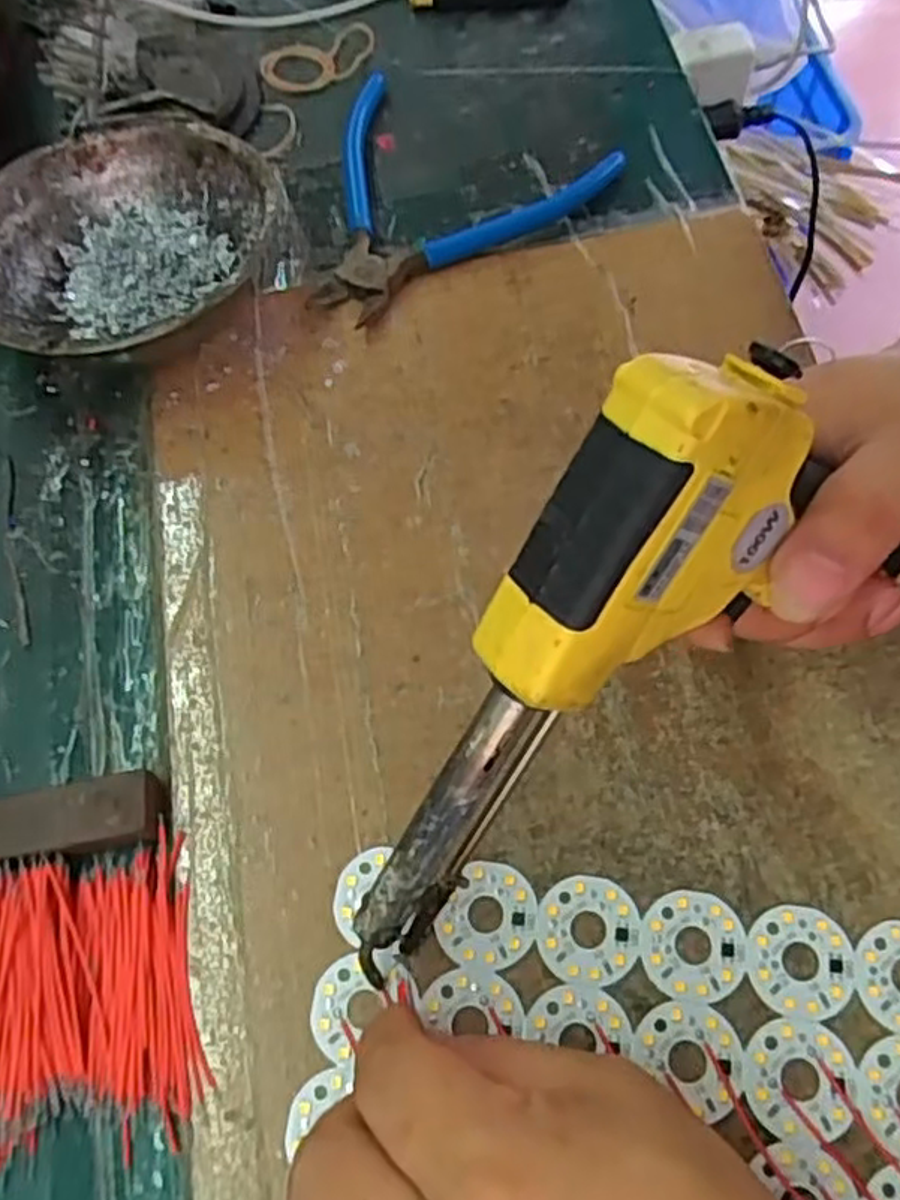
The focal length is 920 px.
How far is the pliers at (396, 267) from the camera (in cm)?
40.3
